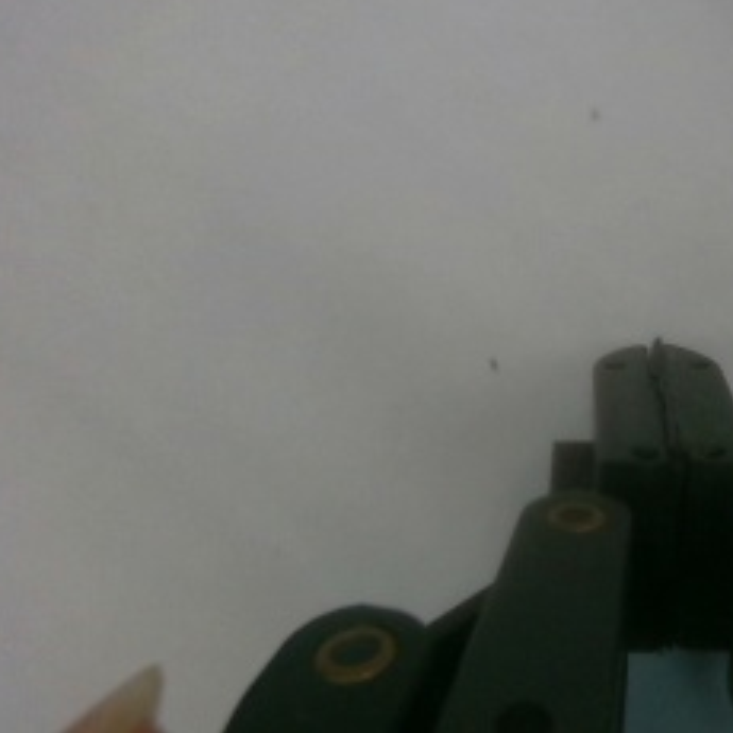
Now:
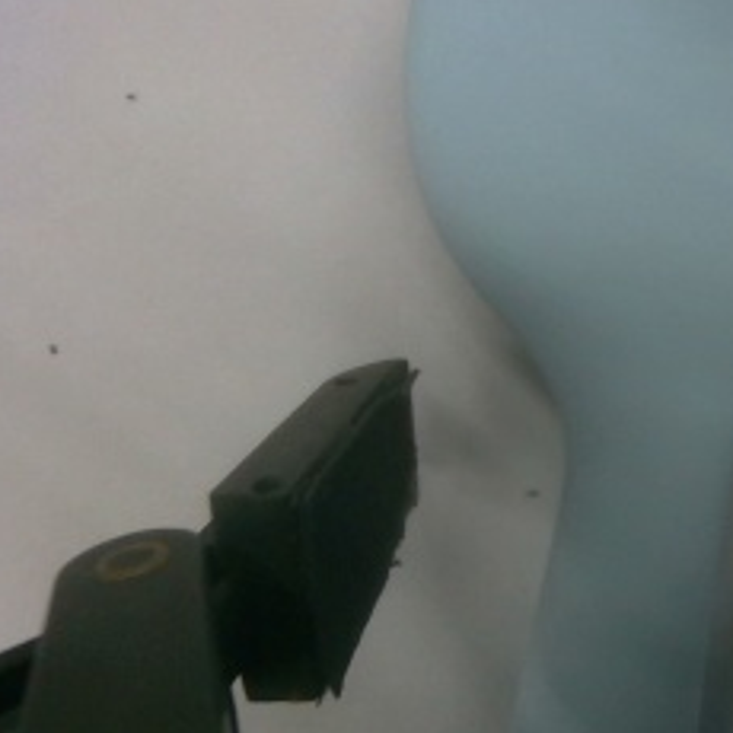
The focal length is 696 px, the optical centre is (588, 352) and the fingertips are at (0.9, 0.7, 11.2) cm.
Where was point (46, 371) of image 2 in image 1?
[484, 388]
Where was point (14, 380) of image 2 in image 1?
[451, 395]
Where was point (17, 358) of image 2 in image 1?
[455, 376]
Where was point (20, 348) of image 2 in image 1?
[459, 366]
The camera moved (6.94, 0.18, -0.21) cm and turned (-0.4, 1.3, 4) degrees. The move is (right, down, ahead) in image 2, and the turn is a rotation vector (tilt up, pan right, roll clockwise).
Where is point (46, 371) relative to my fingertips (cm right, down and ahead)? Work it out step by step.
Match in image 1: (484, 388)
Lens distortion: small
With the camera's turn undone = (484, 388) rotated by (0.4, -1.3, -4) degrees = (470, 391)
Parallax in x = 470 − 46 = 424 px
Pixels from centre = 470 − 588 = -118 px
Depth = (focal length × move right − pixels from centre × move ahead) / parallax = (696 × 6.94 − (-118) × (-0.21)) / 424 = (4830.24 − 24.78) / 424 = 4805.46 / 424 = 11.3 cm
Right of the camera = (x − centre x) × depth / focal length = (46 − 588) × 11.3 / 696 = -8.8 cm
Down from the camera = (y − centre y) × depth / focal length = (371 − 352) × 11.3 / 696 = 0.3 cm
Offset = (right, down, depth) − fingertips = (-8.8, 0.3, 11.3) − (0.9, 0.7, 11.2) = (-9.7, -0.4, 0.1) cm
Between the fingers? no
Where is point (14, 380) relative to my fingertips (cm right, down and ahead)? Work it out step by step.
Match in image 1: (451, 395)
Lens distortion: small
With the camera's turn undone = (451, 395) rotated by (0.4, -1.3, -4) degrees = (438, 400)
Parallax in x = 438 − 14 = 424 px
Pixels from centre = 438 − 588 = -150 px
Depth = (focal length × move right − pixels from centre × move ahead) / parallax = (696 × 6.94 − (-150) × (-0.21)) / 424 = (4830.24 − 31.5) / 424 = 4798.74 / 424 = 11.3 cm
Right of the camera = (x − centre x) × depth / focal length = (14 − 588) × 11.3 / 696 = -9.3 cm
Down from the camera = (y − centre y) × depth / focal length = (380 − 352) × 11.3 / 696 = 0.5 cm
Offset = (right, down, depth) − fingertips = (-9.3, 0.5, 11.3) − (0.9, 0.7, 11.2) = (-10.2, -0.2, 0.1) cm
Between the fingers? no
